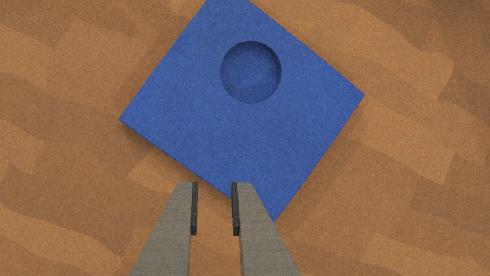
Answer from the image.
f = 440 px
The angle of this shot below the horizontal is 77 degrees.
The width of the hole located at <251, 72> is 0.027 m.
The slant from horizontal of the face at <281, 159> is 0 degrees.
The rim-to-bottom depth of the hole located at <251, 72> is 0.008 m.
